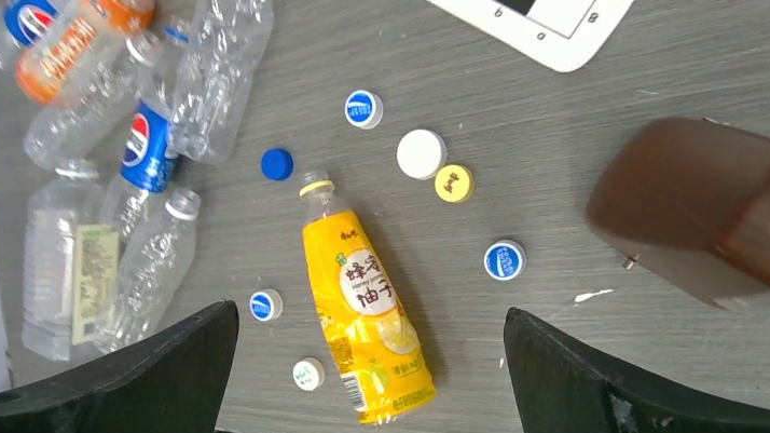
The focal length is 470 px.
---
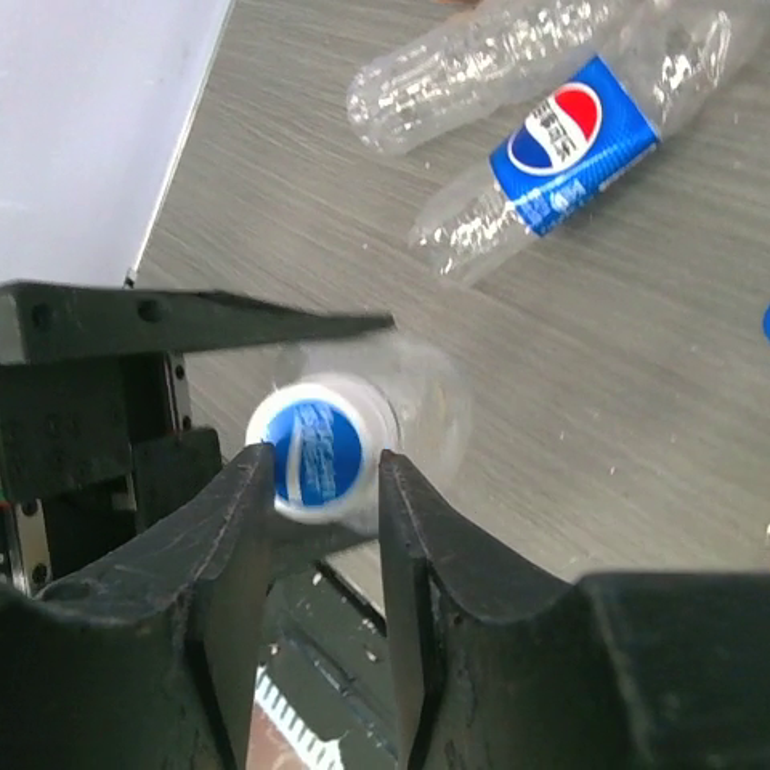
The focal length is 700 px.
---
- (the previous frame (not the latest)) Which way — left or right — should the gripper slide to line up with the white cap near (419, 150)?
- right
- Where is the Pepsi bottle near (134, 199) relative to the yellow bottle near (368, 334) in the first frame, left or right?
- left
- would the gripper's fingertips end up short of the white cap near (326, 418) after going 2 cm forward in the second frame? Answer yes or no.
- no
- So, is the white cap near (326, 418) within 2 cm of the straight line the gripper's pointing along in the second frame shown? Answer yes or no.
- yes
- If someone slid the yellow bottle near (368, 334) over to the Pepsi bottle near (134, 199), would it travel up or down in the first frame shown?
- up
